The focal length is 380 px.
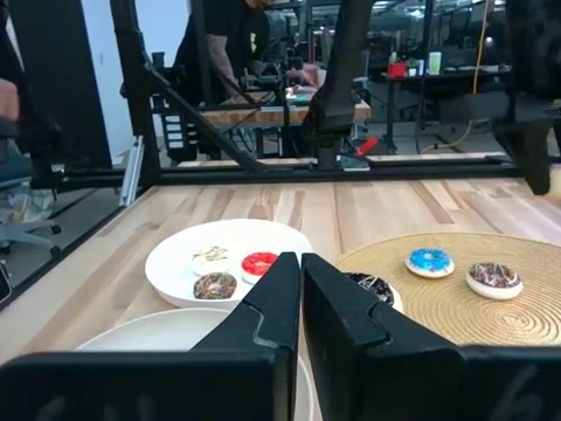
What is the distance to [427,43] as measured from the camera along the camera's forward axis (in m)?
3.795

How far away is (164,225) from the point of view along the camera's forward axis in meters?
0.602

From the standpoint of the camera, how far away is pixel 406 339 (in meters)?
0.061

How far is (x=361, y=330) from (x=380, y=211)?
1.843 ft

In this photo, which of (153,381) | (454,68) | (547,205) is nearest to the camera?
(153,381)

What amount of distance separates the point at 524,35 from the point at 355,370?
0.361 m

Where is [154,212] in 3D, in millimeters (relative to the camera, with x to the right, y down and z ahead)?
(-219, 3, 655)

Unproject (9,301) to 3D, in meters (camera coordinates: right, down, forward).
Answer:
(-0.302, 0.101, 0.411)

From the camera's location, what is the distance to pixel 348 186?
0.727 meters

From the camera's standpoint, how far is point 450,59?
3.796m

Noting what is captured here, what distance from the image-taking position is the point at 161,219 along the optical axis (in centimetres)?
62.4

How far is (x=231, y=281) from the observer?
1.327 feet

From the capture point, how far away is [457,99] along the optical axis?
12.54 inches

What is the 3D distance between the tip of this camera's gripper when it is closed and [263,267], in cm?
32.0

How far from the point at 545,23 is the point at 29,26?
3.489 metres

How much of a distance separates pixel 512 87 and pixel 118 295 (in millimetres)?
440

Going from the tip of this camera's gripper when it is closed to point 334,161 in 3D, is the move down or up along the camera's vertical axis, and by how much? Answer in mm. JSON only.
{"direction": "up", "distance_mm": 115}

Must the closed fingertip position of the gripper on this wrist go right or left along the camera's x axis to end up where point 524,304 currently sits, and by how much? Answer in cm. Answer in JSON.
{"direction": "right", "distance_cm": 22.6}

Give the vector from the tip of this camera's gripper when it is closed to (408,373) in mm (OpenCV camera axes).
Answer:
(7, 1, -64)

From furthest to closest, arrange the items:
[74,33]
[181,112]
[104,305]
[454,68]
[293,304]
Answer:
[454,68] > [74,33] > [181,112] > [104,305] > [293,304]

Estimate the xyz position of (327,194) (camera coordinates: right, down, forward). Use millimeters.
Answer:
(85, -28, 691)

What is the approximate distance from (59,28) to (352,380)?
3.596 m

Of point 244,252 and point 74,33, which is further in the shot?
point 74,33

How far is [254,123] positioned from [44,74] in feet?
7.171

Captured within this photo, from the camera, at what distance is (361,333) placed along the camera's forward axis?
6.3 cm

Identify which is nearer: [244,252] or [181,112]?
[244,252]

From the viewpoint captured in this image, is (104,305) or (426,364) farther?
(104,305)
